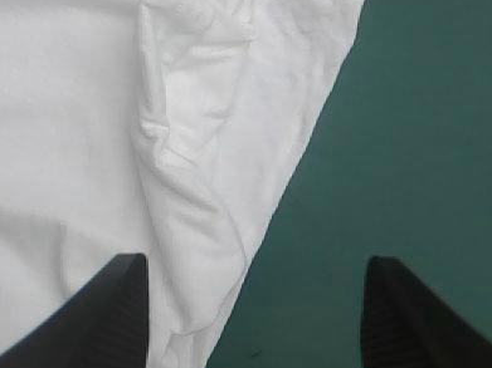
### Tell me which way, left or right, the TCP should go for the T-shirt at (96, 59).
left

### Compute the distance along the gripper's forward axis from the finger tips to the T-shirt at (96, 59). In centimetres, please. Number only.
22.7

